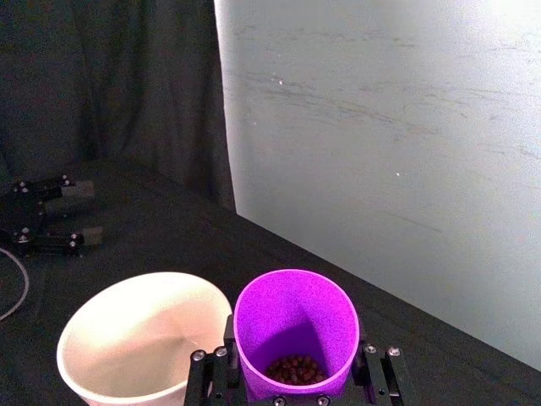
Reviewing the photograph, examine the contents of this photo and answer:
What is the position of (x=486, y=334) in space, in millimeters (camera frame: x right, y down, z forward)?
(434, 262, 660)

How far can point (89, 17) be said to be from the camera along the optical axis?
2.345ft

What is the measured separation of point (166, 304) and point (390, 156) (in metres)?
0.529

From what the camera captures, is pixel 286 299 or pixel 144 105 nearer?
pixel 286 299

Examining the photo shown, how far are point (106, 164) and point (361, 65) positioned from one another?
24.21 inches

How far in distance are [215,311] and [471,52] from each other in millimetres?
555

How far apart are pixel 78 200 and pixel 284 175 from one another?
48.8cm

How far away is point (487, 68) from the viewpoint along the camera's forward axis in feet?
1.715

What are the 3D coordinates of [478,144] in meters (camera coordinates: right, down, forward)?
(0.356, -0.101, 0.563)

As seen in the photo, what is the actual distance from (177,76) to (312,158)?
1.282 ft

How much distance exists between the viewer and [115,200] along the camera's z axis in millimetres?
636

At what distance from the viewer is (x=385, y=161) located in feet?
2.251

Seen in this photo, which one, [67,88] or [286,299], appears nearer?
[286,299]

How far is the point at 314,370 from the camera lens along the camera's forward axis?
0.546 ft

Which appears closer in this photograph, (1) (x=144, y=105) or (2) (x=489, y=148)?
(2) (x=489, y=148)

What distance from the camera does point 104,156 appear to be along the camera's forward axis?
84.4cm

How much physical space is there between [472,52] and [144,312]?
0.604 m

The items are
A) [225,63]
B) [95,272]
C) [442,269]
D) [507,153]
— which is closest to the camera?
[95,272]

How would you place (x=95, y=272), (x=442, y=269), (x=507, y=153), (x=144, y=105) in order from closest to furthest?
(x=95, y=272)
(x=507, y=153)
(x=442, y=269)
(x=144, y=105)

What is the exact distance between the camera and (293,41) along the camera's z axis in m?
0.748

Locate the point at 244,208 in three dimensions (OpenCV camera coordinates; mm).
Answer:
(-80, 16, 1063)

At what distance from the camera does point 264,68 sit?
829 mm

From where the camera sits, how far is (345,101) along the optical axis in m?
0.706
